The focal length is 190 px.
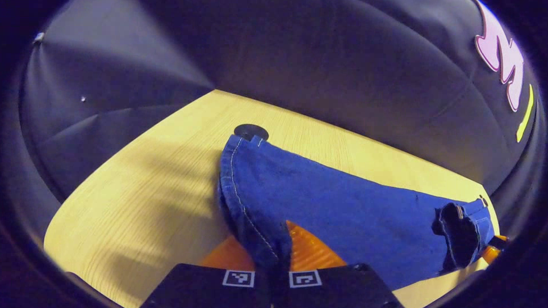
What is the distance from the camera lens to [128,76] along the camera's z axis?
251 millimetres

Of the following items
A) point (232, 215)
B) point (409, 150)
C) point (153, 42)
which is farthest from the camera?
point (409, 150)

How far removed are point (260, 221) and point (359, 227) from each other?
0.394 feet

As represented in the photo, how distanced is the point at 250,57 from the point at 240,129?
155 millimetres

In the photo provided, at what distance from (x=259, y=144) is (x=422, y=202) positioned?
30.1 cm

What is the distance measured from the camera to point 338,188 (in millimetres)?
227

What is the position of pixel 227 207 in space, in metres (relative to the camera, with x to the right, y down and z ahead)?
(-0.045, 0.060, 0.167)

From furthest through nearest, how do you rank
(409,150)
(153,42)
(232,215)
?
(409,150), (153,42), (232,215)

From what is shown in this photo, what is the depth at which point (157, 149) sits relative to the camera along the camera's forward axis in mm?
203

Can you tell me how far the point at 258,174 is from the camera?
0.694 feet

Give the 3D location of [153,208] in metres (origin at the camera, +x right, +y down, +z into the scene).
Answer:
(-0.118, 0.063, 0.144)

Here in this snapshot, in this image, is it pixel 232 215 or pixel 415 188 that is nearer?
pixel 232 215

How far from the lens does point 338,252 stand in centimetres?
15.2

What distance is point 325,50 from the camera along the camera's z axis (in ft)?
0.79

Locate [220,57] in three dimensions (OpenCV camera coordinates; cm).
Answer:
(-10.5, -21.0, 29.2)

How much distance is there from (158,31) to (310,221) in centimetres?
44.3

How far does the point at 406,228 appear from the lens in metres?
0.18

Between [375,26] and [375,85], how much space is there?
4.87 inches

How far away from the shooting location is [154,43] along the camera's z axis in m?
0.24

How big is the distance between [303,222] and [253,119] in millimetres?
219

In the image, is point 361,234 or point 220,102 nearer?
point 361,234

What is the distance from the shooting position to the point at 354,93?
0.30 metres

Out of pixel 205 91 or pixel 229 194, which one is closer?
pixel 229 194
